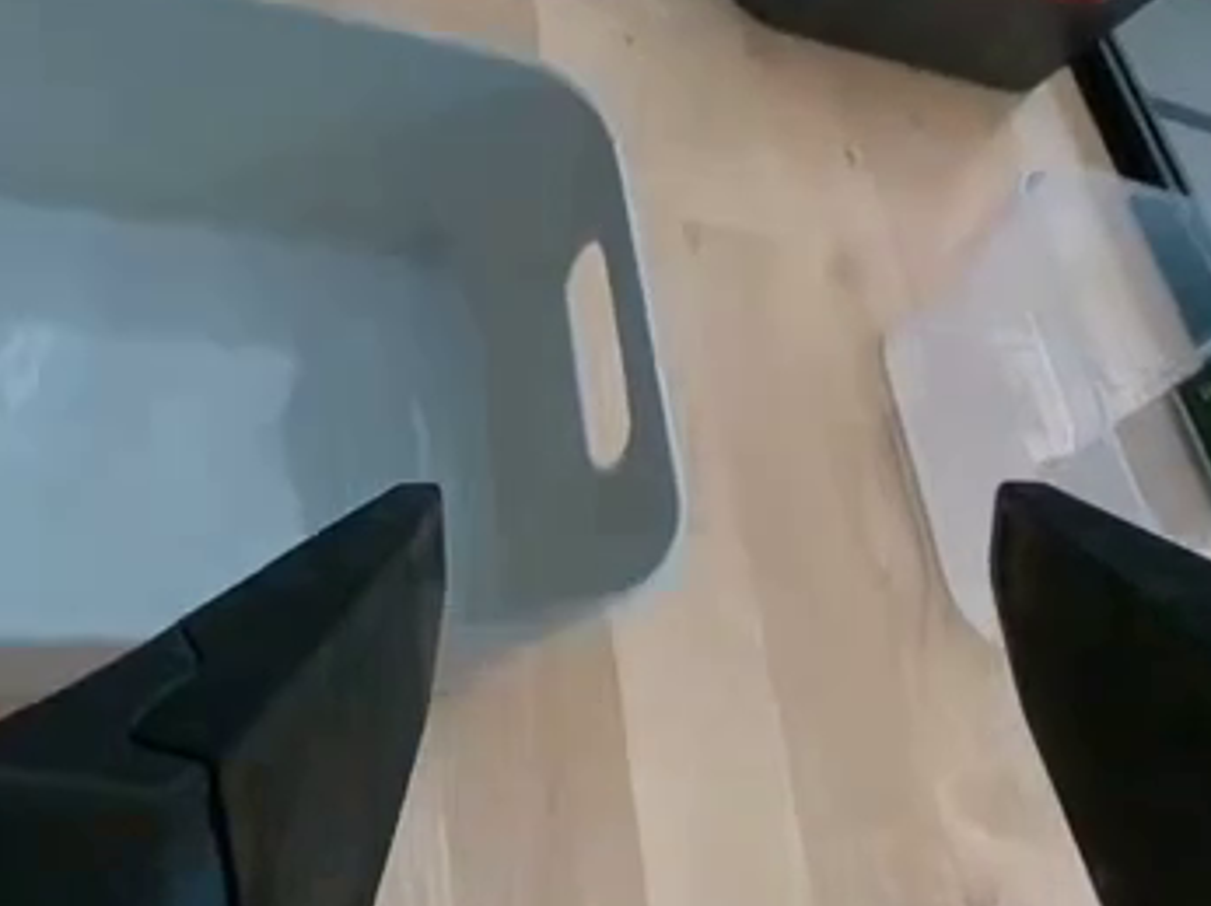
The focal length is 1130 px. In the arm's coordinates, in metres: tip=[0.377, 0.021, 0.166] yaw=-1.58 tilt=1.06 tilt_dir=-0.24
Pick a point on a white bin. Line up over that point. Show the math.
White bin: pixel (82, 253)
Spot straight below the gripper: (348, 881)
Error right in the image ≈ -0.089 m
Error up in the image ≈ 0.136 m
Image right, in the arm's axes = (cos(yaw), sin(yaw)) = (cos(-1.58), sin(-1.58)) = (-0.009, -1.000)
Image up, in the arm's axes = (-sin(yaw), cos(yaw)) = (1.000, -0.009)
Move = error right × image right + error up × image up = -0.089 × (-0.009, -1.000) + 0.136 × (1.000, -0.009) = (0.137, 0.088) m
Target = tip + move = (0.377, 0.021) + (0.137, 0.088) = (0.514, 0.109) m
Distance to move = √(0.137² + 0.088²) = 0.163 m
Already lined up (within 0.02 m)? 0.163 ≥ 0.02, so no
